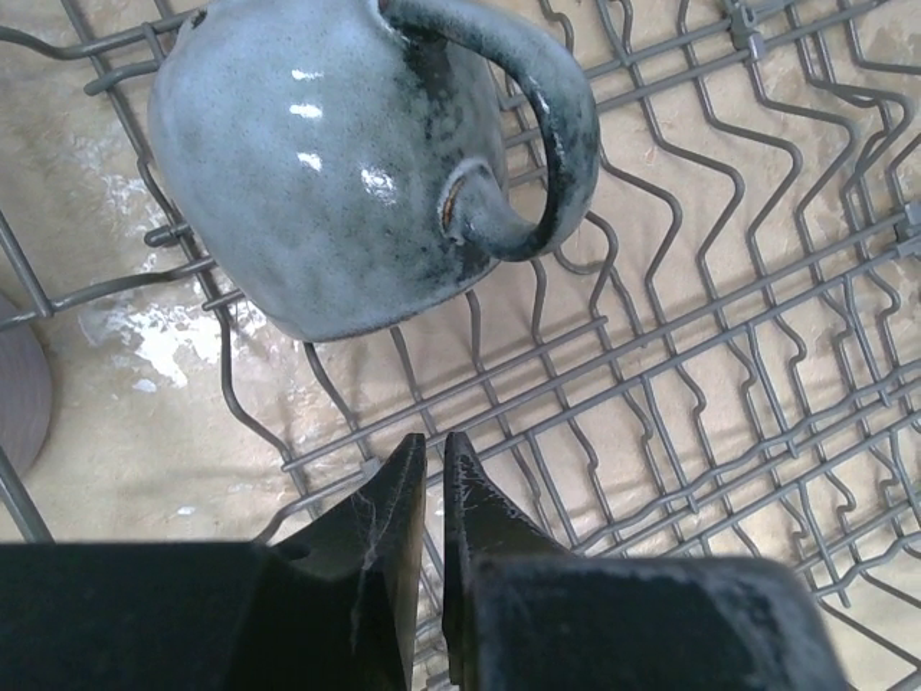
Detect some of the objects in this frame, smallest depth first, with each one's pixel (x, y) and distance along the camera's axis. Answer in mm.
1. blue ceramic mug: [341, 161]; 125 mm
2. gray round object: [25, 370]; 191 mm
3. gray wire dish rack: [770, 357]; 274 mm

